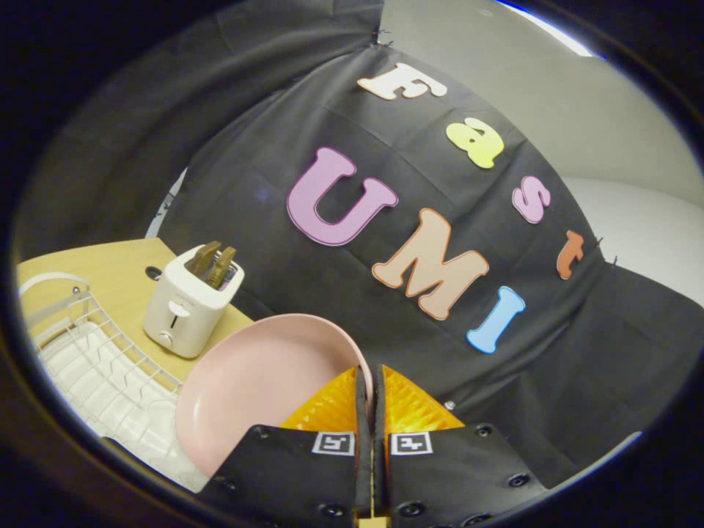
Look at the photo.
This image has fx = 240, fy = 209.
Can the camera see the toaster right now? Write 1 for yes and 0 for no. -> 1
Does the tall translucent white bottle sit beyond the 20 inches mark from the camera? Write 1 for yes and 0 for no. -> Not in this picture.
